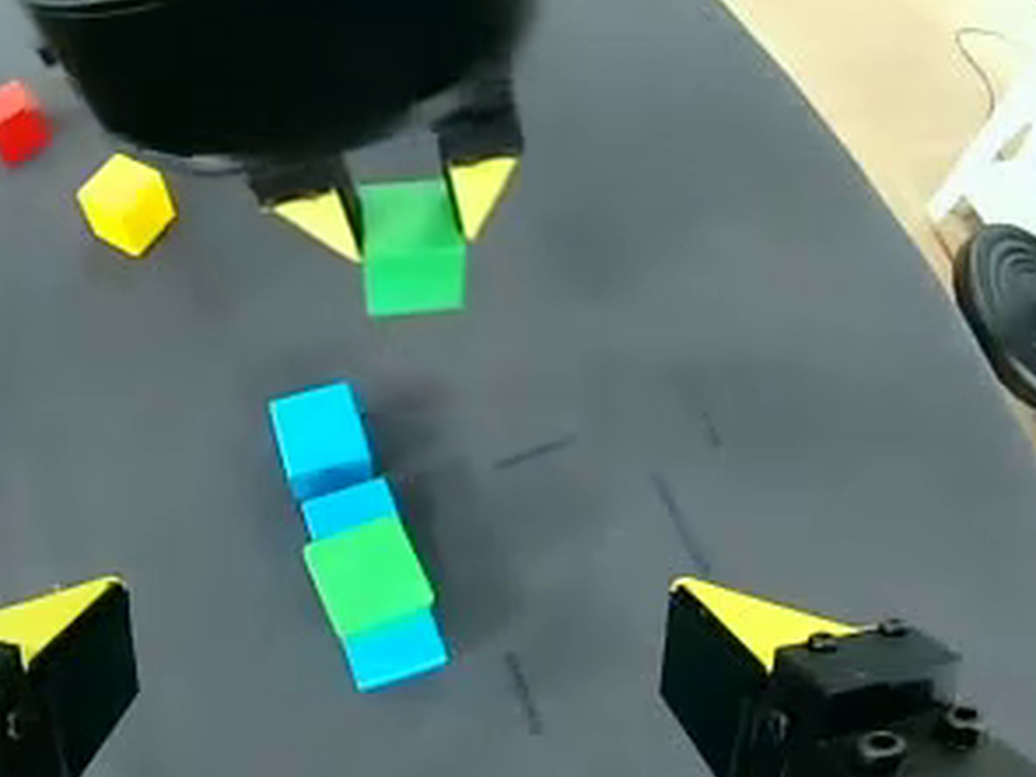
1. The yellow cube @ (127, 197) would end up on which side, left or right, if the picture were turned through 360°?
left
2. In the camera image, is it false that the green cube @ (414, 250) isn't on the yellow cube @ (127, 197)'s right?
yes
